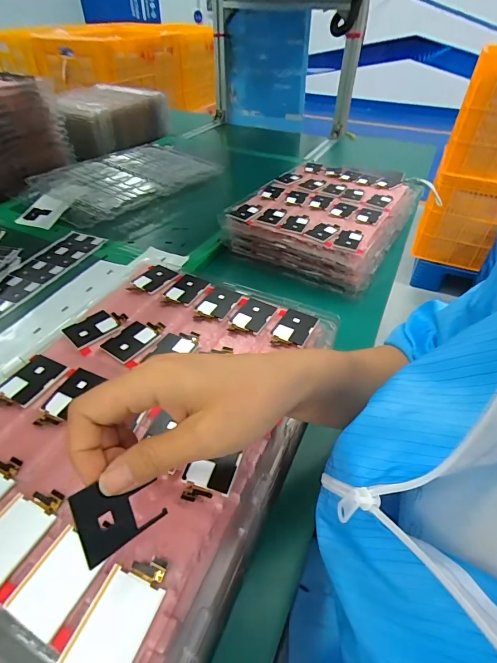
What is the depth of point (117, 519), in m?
0.175
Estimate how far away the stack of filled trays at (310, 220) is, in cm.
65.2
